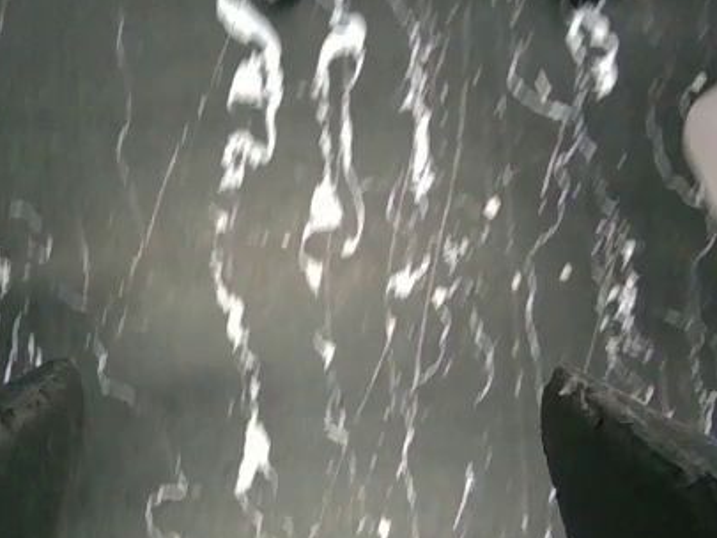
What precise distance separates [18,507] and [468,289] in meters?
0.261

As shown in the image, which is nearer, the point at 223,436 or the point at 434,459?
the point at 223,436

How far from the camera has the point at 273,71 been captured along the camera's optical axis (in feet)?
1.076

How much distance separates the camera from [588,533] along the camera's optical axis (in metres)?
0.125

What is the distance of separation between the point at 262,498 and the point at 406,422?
71 mm

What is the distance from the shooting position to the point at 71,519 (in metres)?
0.294

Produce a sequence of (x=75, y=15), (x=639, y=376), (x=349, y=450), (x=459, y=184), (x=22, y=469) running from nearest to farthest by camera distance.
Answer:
(x=22, y=469), (x=75, y=15), (x=349, y=450), (x=459, y=184), (x=639, y=376)

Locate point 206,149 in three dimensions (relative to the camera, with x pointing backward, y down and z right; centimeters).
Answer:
(-31.7, -5.0, -6.4)

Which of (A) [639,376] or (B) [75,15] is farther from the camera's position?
(A) [639,376]

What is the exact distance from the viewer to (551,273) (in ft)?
1.203

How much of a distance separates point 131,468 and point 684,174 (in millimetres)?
300

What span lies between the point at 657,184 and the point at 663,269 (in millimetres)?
42

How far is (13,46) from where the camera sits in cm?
29.5

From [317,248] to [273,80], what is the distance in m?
0.074

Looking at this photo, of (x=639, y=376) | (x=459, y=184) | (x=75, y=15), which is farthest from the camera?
(x=639, y=376)

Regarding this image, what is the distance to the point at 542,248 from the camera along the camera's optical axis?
0.366 metres

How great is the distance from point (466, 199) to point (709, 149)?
0.128 metres

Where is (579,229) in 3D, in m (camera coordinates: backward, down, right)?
(-0.373, -0.019, 0.106)

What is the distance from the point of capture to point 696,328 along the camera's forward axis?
0.392m

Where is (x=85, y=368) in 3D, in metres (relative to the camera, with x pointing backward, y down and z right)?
(-0.298, 0.040, -0.108)

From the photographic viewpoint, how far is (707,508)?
0.087 meters

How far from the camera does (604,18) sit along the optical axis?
0.383 meters

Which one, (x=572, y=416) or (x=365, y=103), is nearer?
(x=572, y=416)
